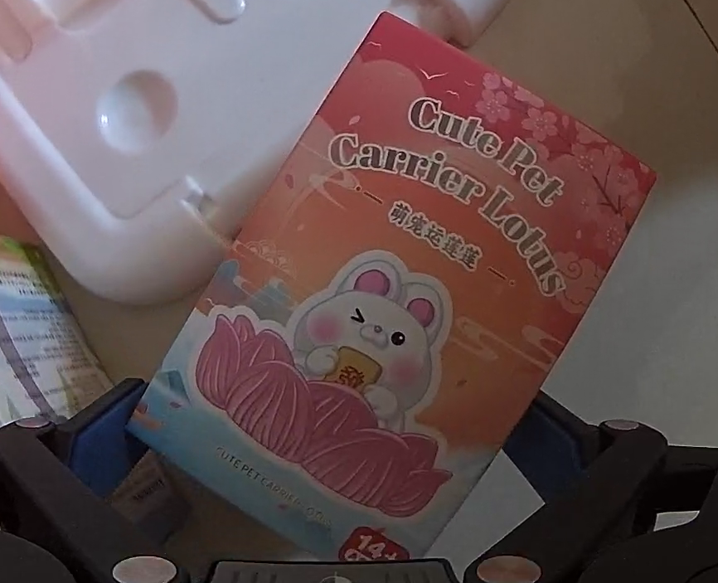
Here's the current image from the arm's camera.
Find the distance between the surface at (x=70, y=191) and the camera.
18.0 centimeters
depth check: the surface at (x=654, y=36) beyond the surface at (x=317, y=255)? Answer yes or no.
yes
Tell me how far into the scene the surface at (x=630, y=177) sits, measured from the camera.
10.7 centimeters
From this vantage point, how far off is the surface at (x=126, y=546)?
6.3 centimeters
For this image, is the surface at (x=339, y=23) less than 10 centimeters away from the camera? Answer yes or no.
no
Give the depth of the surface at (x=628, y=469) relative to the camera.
8.1 centimeters
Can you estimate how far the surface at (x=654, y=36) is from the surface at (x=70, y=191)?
20.5 centimeters
